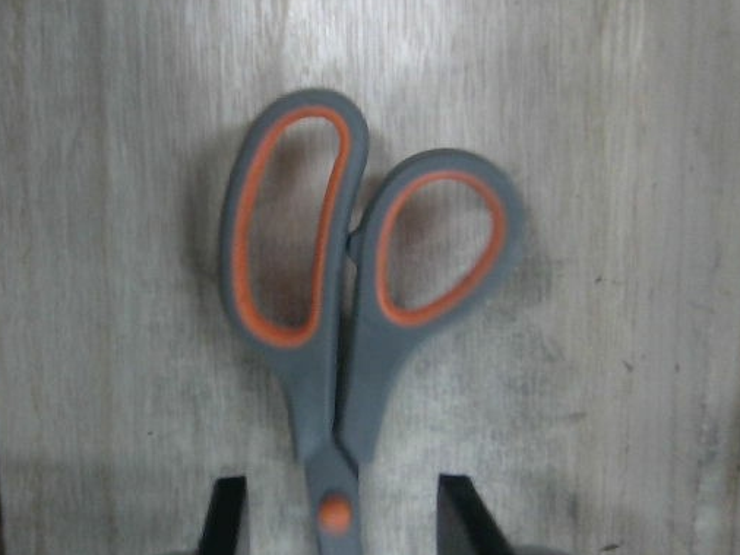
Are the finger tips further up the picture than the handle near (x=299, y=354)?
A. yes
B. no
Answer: B.
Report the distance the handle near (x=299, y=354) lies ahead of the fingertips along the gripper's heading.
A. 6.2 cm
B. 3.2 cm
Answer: B.
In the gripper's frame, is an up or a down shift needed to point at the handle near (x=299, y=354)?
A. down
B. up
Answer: B.
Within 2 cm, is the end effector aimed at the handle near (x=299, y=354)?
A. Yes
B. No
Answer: B.
